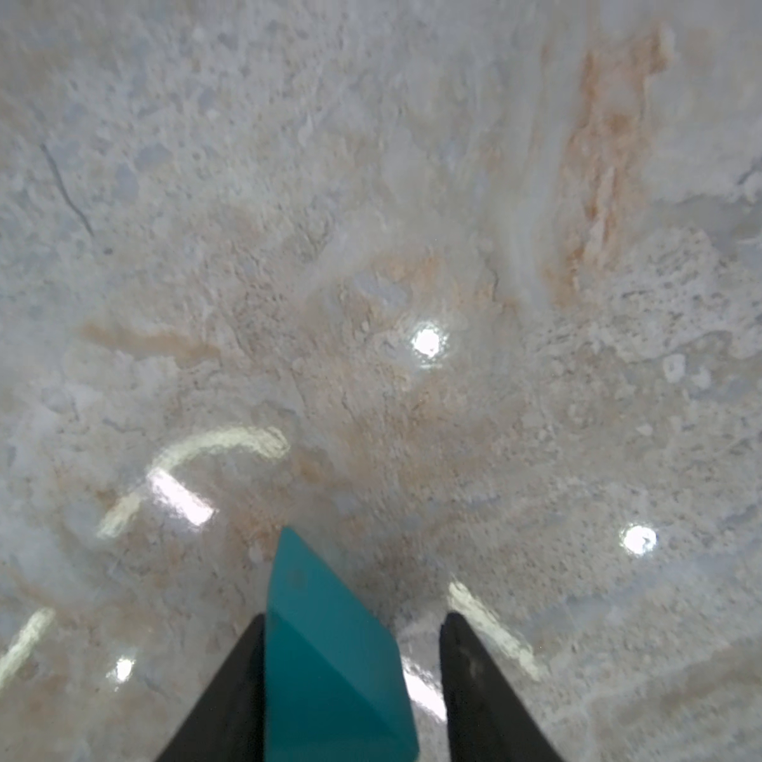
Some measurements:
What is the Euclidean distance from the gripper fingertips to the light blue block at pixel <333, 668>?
2.4 cm
